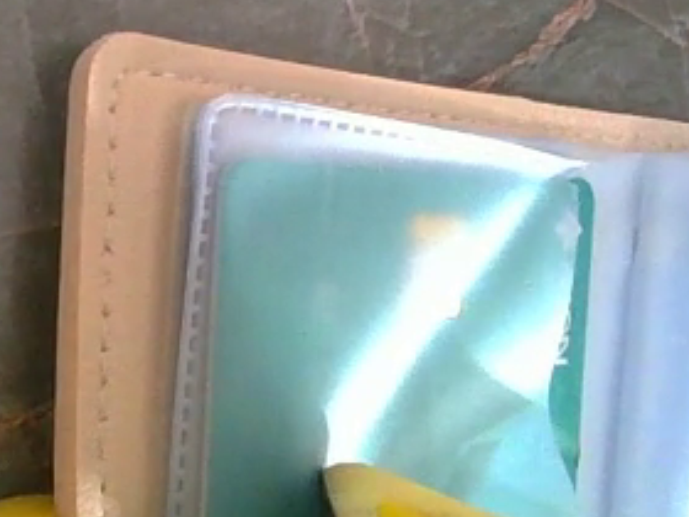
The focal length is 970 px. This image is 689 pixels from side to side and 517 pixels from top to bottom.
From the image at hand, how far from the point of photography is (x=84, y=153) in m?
0.084

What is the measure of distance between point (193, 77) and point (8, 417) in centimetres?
3.6

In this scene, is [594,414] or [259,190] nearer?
[259,190]

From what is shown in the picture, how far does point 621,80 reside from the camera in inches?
5.14

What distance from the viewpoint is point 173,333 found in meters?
0.090

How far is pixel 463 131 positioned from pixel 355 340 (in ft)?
0.092

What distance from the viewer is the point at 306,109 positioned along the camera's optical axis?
96 mm

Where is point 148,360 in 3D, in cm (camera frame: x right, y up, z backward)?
(-1.8, -0.9, -8.8)

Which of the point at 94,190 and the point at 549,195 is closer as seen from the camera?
the point at 94,190

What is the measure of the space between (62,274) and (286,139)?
25mm

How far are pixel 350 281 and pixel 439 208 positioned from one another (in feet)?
0.045

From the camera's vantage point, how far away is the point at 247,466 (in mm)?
94

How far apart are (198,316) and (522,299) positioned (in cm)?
4.1

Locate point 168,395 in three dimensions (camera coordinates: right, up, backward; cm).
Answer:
(-1.6, -1.3, -9.0)

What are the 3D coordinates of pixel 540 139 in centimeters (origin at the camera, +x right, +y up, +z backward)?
(2.3, 1.4, -11.8)

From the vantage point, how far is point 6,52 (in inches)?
3.27

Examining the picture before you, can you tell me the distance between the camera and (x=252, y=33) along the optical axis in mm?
98

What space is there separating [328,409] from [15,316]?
32 millimetres

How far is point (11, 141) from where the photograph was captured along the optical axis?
8.4cm

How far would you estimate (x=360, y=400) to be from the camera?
0.332ft

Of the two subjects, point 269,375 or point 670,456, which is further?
point 670,456
